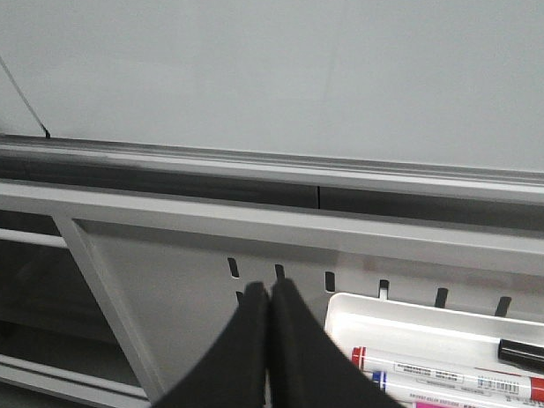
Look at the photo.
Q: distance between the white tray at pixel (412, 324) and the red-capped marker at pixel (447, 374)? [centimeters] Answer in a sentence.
The Euclidean distance from the white tray at pixel (412, 324) to the red-capped marker at pixel (447, 374) measures 4.4 centimeters.
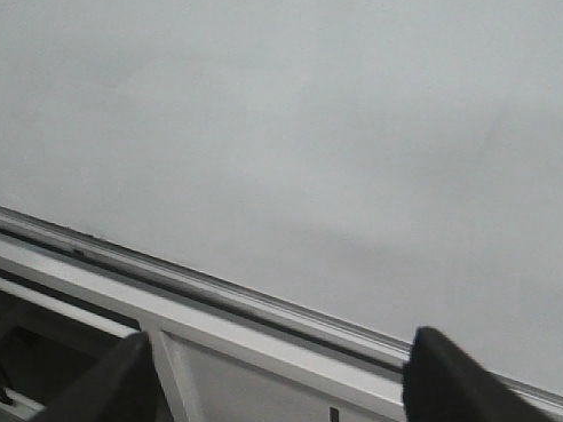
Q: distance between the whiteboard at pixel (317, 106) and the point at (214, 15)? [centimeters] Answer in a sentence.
The Euclidean distance from the whiteboard at pixel (317, 106) to the point at (214, 15) measures 5.2 centimeters.
